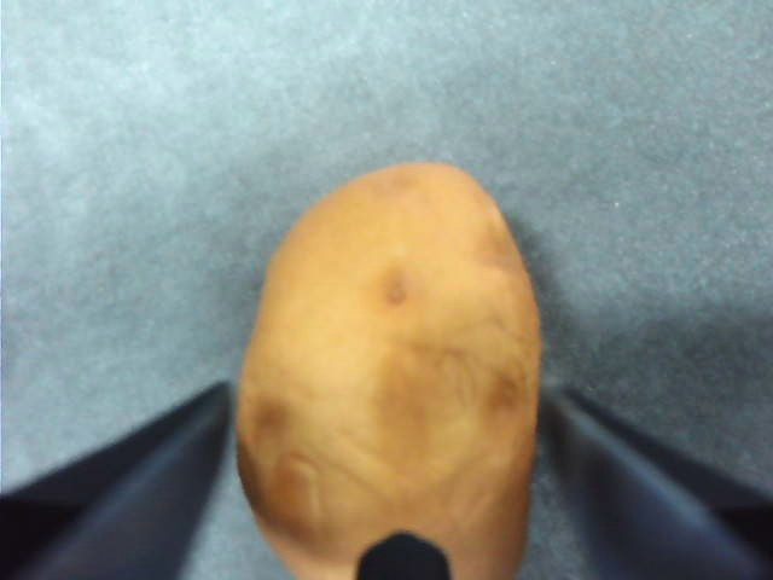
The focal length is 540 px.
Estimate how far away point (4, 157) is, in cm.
16.6
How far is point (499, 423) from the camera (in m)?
0.09
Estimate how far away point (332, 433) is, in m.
0.09
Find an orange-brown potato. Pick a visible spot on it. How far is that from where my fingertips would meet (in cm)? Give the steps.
Where the fingertips would meet: at (395, 393), depth ~ 13.4 cm
Orange-brown potato: at (387, 361), depth ~ 8.7 cm
Forward = object depth - fingertip depth = 8.7 - 13.4 = -4.7 cm
Right of the fingertips ~ -0.1 cm
Down from the fingertips ~ -1.4 cm
Distance = sqrt(forward**2 + right**2 + down**2) = sqrt((-4.7)**2 + (-0.1)**2 + (-1.4)**2) = 4.9 cm
